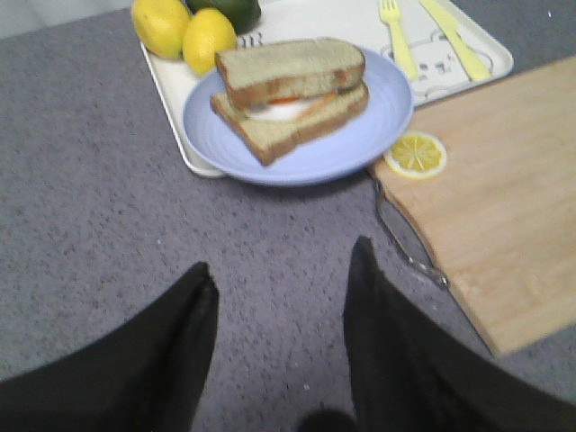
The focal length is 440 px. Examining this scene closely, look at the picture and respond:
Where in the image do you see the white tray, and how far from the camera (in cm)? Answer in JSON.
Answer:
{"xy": [346, 23], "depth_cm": 56.3}

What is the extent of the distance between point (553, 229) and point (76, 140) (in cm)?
46.3

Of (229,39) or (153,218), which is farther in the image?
(229,39)

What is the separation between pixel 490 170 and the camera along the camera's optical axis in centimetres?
39.9

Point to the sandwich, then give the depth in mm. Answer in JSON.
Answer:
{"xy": [290, 98], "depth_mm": 420}

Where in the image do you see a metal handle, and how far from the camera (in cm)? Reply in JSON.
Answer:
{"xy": [404, 239], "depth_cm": 37.4}

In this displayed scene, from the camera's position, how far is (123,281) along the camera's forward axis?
1.224 feet

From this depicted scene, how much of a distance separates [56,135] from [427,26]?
45.1cm

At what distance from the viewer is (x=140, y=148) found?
0.462 meters

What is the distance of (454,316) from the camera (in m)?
0.340

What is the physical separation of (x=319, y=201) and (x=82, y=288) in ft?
0.715

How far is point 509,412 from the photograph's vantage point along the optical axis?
2.41 inches

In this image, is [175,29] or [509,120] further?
[175,29]

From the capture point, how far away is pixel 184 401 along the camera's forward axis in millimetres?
91

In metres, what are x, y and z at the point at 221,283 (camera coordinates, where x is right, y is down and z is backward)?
(-0.056, 0.073, -0.366)

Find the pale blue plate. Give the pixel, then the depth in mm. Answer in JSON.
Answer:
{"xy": [360, 134], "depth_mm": 423}

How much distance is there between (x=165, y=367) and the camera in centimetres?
7.9

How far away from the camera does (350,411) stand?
30.5 centimetres

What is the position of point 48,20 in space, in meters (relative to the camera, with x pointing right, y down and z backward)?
(-0.322, -0.235, -0.595)

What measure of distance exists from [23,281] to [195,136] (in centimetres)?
19.4

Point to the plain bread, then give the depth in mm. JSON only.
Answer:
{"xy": [288, 66], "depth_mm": 413}

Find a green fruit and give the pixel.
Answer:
(230, 8)

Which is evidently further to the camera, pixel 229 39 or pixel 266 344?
pixel 229 39
